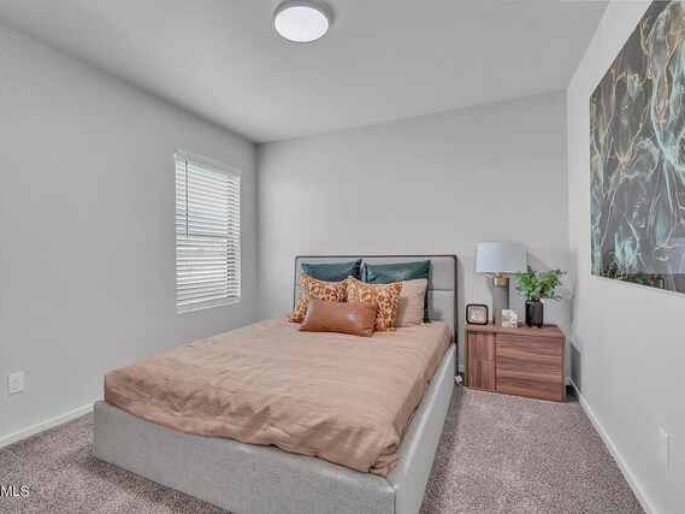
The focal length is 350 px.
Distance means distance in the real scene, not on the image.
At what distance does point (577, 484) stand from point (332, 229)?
2.93m

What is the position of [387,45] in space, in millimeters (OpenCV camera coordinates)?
(299, -1441, 2379)

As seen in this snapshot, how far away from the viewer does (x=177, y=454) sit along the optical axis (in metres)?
1.63

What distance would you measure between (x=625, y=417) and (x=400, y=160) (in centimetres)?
271

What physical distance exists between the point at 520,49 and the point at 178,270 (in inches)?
132

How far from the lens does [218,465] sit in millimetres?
1534

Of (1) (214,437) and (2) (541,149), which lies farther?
(2) (541,149)

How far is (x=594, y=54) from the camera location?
2.37 meters

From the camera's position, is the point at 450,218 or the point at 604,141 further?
the point at 450,218

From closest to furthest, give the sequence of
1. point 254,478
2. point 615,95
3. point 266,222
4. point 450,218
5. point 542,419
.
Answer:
1. point 254,478
2. point 615,95
3. point 542,419
4. point 450,218
5. point 266,222

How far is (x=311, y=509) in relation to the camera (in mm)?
1347

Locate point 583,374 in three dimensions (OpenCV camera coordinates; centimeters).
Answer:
(181, 89, 270)

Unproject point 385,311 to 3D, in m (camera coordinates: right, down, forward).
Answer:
(0.35, 0.44, 2.86)

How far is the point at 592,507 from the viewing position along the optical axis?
1.63m

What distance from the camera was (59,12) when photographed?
6.51 feet

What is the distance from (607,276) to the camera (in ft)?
6.90

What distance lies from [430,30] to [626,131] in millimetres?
1267

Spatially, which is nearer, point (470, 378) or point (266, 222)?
point (470, 378)

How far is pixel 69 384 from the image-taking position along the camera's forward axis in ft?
7.91

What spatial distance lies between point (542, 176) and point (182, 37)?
10.1ft

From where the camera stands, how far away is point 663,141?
1.44 m

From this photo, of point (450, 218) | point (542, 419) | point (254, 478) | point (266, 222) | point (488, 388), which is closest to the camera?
point (254, 478)

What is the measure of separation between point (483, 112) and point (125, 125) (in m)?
3.18
